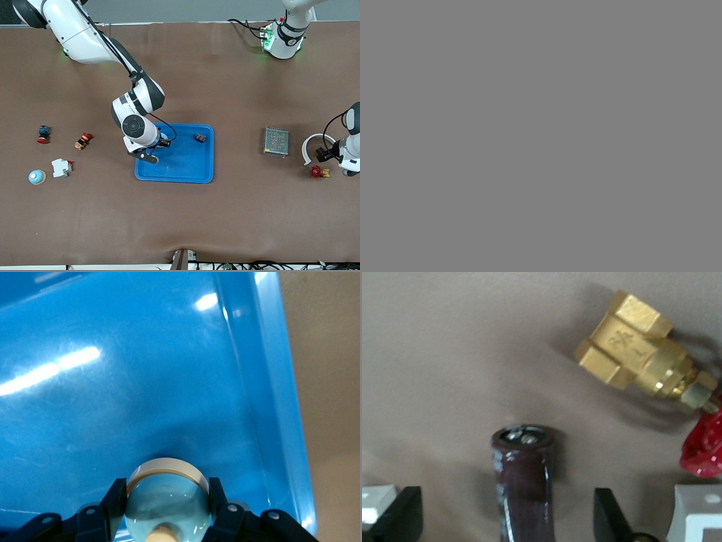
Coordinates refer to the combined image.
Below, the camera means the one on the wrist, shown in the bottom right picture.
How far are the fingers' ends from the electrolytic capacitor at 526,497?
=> Distance is 18 millimetres.
